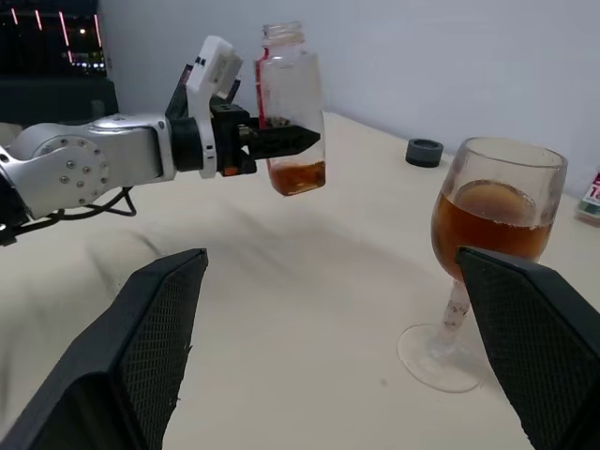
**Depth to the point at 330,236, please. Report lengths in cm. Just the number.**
43.3

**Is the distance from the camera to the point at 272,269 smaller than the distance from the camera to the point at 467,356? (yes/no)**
No.

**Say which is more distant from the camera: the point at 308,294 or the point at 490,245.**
point at 308,294

